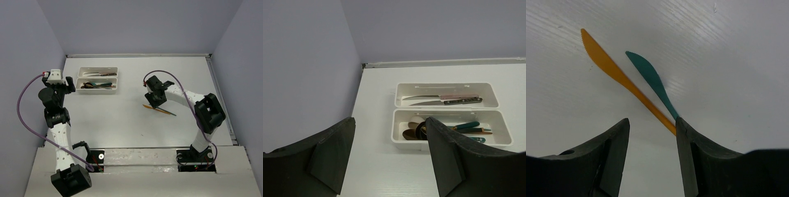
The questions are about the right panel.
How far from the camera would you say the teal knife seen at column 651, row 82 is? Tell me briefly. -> Roughly 16.9 cm from the viewpoint.
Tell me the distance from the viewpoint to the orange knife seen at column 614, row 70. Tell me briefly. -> Depth: 15.7 cm.
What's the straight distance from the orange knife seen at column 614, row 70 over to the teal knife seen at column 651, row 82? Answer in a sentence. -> They're about 3.9 cm apart.
